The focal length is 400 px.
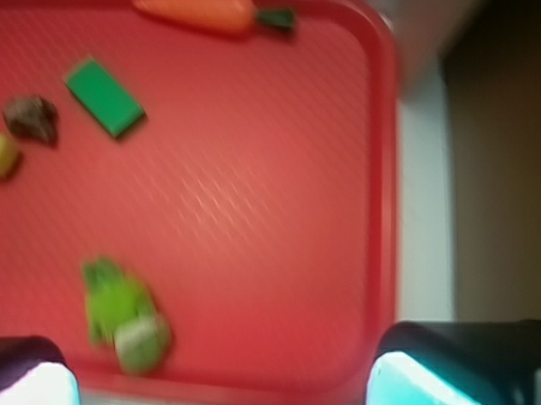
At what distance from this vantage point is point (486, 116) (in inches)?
10.78

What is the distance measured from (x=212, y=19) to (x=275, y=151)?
11.0 cm

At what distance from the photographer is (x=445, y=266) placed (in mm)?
292

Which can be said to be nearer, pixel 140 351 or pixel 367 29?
pixel 140 351

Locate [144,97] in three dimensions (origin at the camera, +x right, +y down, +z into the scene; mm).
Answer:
(-94, -80, 293)

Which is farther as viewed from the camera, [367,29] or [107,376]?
[367,29]

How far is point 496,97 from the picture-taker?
0.265m

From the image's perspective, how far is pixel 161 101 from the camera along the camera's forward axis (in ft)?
0.965

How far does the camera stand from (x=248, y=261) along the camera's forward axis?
0.276m

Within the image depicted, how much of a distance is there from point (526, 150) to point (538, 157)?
10mm

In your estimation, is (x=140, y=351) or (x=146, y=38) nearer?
(x=140, y=351)

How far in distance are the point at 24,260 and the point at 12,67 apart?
0.515 ft

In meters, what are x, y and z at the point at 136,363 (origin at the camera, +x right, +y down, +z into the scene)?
(-0.086, 0.105, 0.243)

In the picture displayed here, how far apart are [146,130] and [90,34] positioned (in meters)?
0.097

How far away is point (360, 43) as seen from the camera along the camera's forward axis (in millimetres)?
317

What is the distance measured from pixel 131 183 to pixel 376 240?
0.177 m

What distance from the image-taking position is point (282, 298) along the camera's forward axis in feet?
0.896

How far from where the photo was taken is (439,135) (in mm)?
310

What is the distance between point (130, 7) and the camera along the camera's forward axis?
0.306 metres

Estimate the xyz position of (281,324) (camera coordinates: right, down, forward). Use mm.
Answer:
(8, 83, 270)

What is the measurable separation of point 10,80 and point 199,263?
21.1 centimetres
